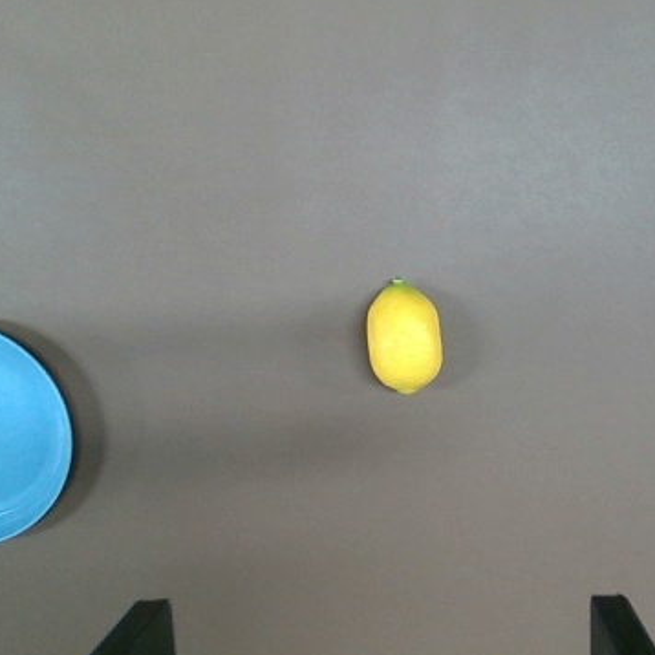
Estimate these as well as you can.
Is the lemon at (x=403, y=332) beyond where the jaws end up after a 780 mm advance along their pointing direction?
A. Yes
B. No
B.
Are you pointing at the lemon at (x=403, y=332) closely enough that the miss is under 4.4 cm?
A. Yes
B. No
A.
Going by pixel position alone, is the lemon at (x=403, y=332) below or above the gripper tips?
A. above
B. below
A.
